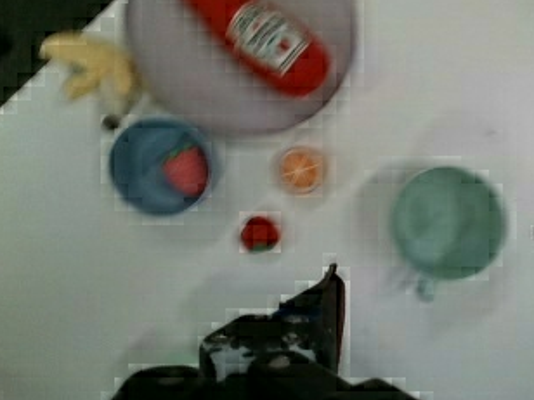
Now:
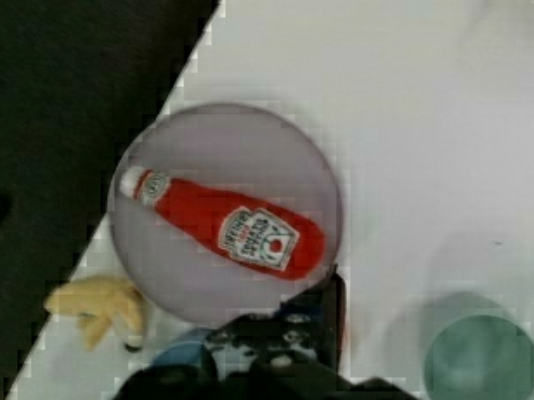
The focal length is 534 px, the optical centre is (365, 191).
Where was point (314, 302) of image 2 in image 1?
on the gripper
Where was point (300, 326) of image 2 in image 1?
on the gripper
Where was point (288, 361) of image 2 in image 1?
on the gripper
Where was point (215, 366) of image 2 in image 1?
on the gripper
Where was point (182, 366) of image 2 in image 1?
on the gripper
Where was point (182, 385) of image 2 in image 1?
on the gripper
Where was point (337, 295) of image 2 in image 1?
on the gripper
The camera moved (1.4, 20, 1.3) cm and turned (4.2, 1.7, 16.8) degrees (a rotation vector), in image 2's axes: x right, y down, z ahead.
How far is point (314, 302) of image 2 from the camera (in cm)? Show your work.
In image 1: it moves with the camera, so can't triangulate
Depth by eye ≈ 13.2 cm
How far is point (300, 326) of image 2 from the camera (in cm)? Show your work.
In image 1: it moves with the camera, so can't triangulate
Depth by eye ≈ 12.0 cm
